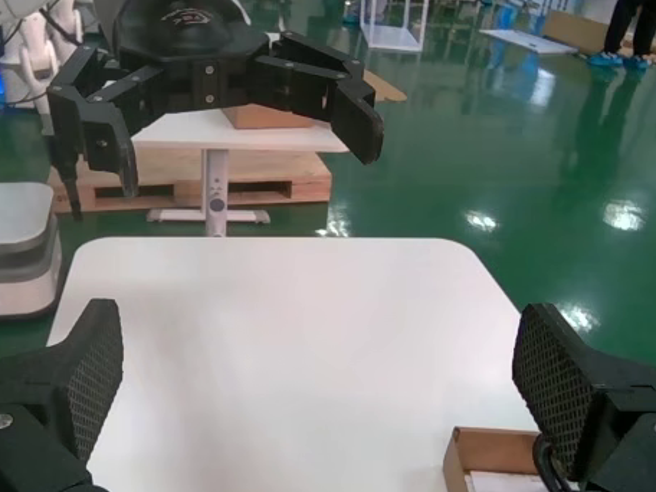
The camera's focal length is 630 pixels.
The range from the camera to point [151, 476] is 0.51 m.
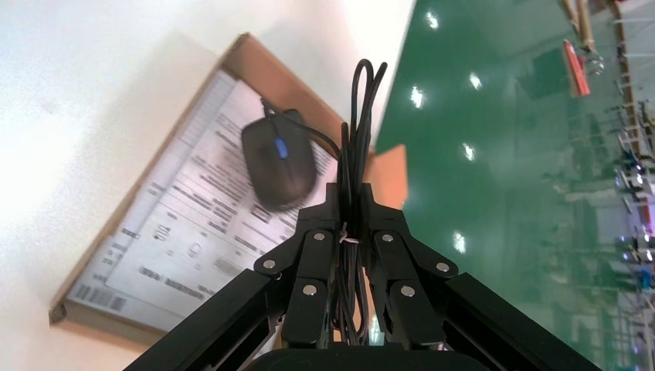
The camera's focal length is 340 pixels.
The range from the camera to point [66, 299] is 0.19 m.
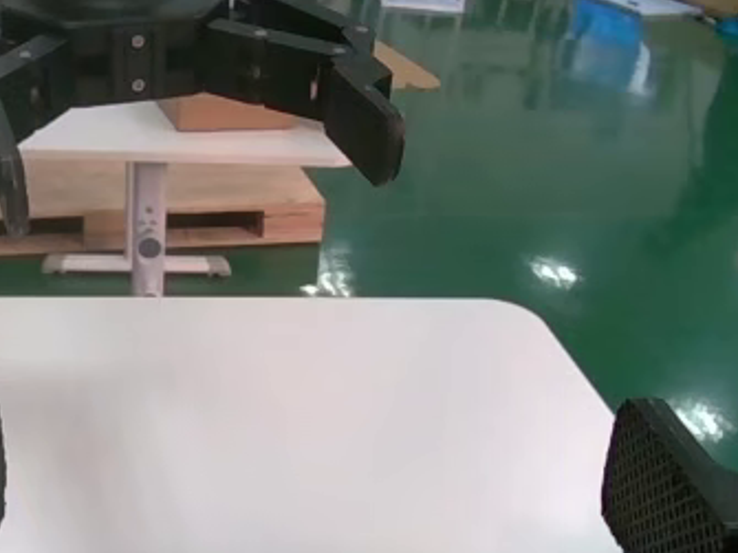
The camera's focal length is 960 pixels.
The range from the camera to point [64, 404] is 0.70 m.
